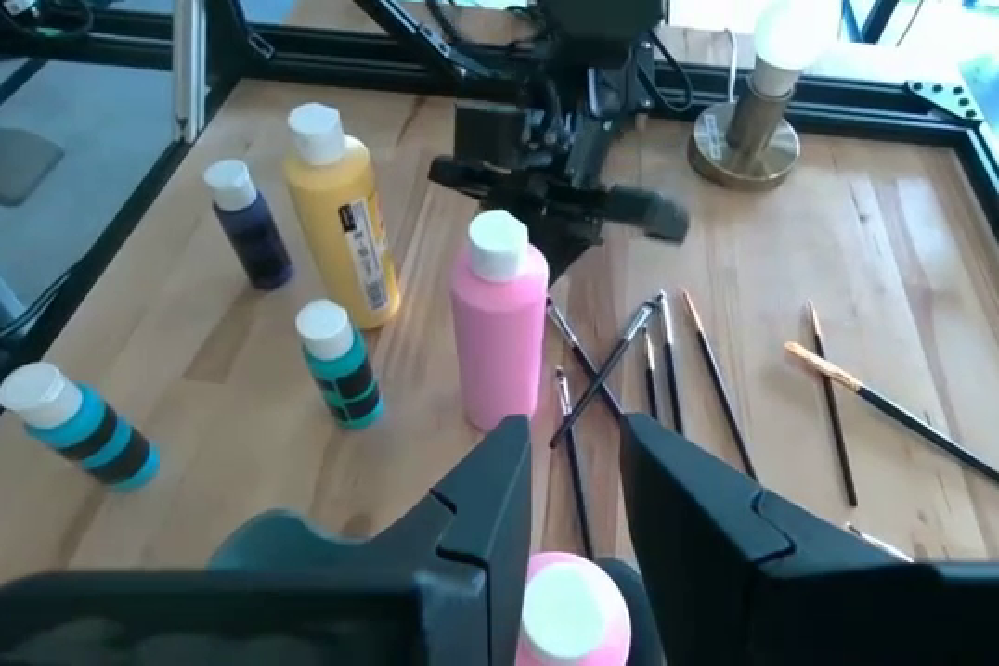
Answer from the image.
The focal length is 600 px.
**Question:** If the pink bottle at <502, 269> tows the white cap at <39, 394> behind it, which way is the pair heading in the image, left or right?
a) left
b) right
**Answer:** b

**Question:** Which of the two gets the larger horizontal pixel coordinate, the pink bottle at <502, 269> or the white cap at <39, 394>?
a) the pink bottle
b) the white cap
**Answer:** a

